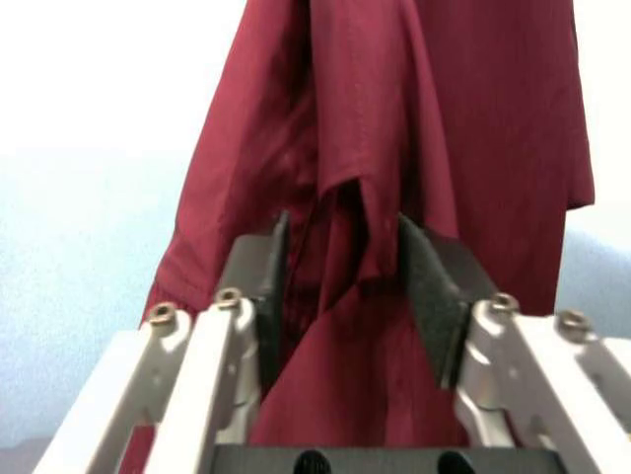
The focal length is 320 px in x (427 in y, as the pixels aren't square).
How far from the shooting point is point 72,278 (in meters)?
0.491

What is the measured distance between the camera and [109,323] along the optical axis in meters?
0.513

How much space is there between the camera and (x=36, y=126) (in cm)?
46.8

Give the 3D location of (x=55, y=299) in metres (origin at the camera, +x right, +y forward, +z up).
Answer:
(-0.392, 0.483, -0.069)

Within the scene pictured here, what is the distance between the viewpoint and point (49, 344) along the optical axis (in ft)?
1.572

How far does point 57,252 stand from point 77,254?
2.5cm

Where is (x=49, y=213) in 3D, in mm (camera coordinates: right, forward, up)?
(-395, 476, 29)

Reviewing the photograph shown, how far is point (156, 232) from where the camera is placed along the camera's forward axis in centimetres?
53.3

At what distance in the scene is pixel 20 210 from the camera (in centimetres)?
46.1

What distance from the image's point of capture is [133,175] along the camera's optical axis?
1.689 feet

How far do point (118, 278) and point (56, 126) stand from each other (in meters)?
0.193

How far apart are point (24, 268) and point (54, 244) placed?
1.77 inches

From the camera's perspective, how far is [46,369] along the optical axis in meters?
0.478

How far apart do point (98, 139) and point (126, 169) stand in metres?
0.051
